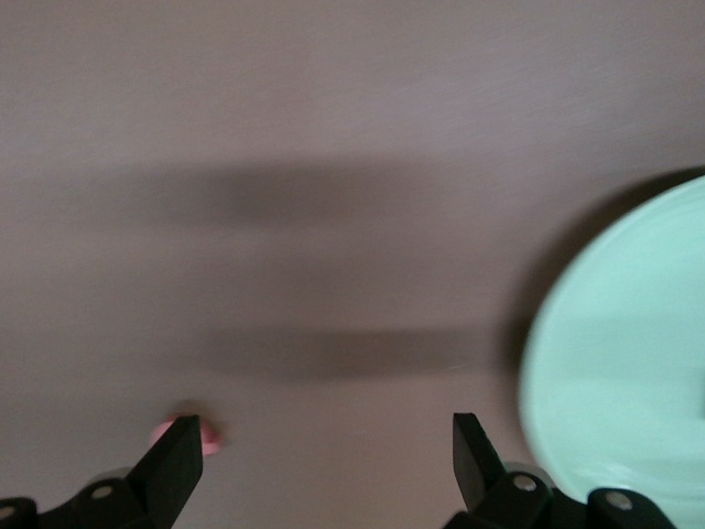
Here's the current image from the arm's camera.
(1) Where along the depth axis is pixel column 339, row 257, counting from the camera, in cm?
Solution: 22.3 cm
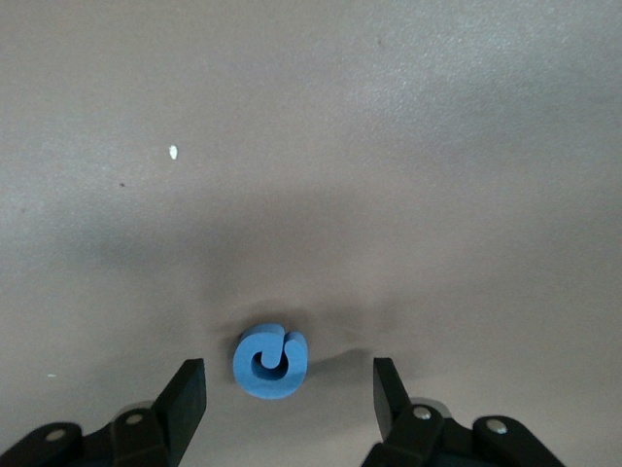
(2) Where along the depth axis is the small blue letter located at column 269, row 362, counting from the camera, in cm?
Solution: 15.9 cm
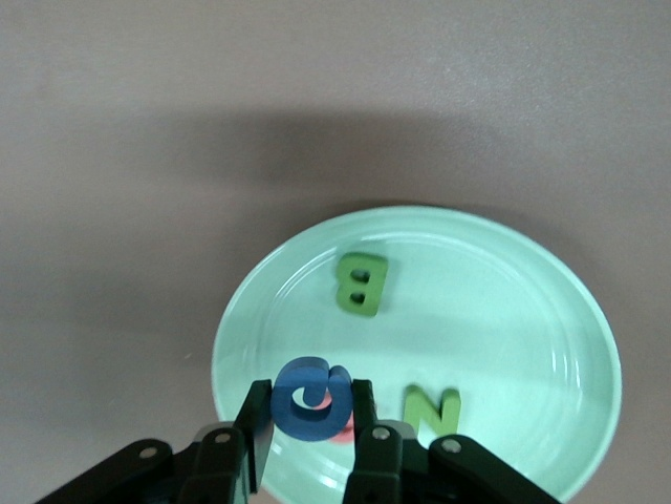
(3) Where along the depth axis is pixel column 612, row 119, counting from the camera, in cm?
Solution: 17.4 cm
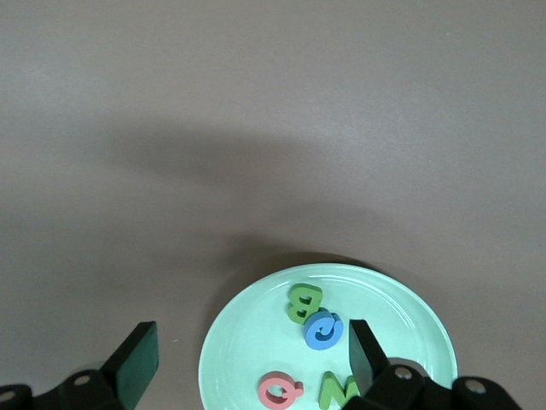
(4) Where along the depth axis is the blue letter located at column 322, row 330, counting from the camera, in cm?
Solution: 25.6 cm
